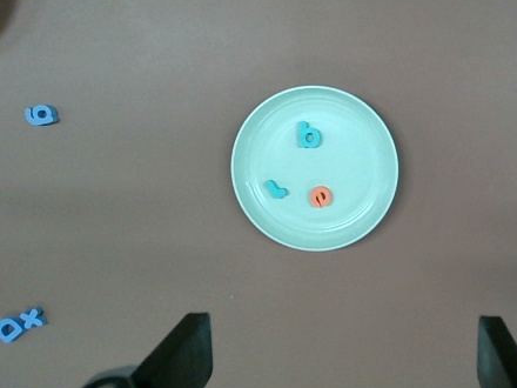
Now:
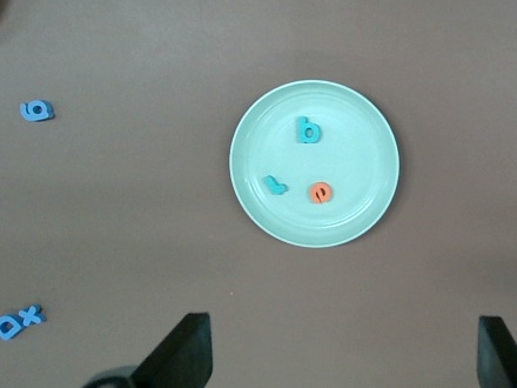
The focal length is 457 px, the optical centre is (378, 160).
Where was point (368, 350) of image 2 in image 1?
[367, 354]
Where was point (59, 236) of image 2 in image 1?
[61, 240]
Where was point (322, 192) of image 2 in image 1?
[322, 196]
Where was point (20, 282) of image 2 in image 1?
[22, 285]
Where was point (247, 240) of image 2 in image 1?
[247, 244]
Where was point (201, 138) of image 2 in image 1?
[203, 142]
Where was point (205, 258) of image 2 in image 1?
[205, 261]
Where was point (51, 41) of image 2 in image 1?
[56, 47]
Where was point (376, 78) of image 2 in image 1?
[376, 84]
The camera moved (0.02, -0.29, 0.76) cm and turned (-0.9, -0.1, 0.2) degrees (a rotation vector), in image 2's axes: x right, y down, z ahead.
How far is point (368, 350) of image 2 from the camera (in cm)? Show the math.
Same point in image 1: (367, 354)
Lens distortion: small
Without the rotation = (367, 354) rotated by (0.9, 0.1, -0.2) degrees = (369, 346)
Shift in y = 346 - 350 = -4 px, too small to triangulate
Estimated depth: about 58.7 cm
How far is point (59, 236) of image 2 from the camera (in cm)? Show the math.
Same point in image 1: (61, 240)
Lens distortion: small
Without the rotation = (61, 240) rotated by (0.9, 0.1, -0.2) degrees = (63, 234)
Shift in x = 63 - 59 = 4 px, too small to triangulate
Estimated depth: about 57.9 cm
